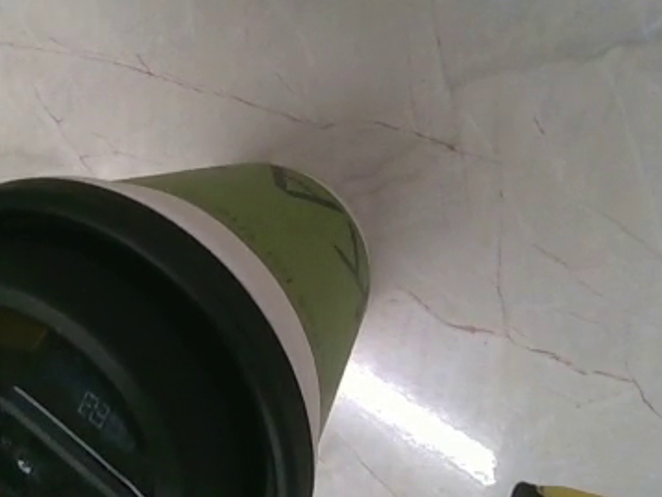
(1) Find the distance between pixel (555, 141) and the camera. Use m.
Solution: Approximately 0.200 m.
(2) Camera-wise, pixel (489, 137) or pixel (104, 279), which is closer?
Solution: Pixel (104, 279).
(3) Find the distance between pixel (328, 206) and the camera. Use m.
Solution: Approximately 0.199 m.
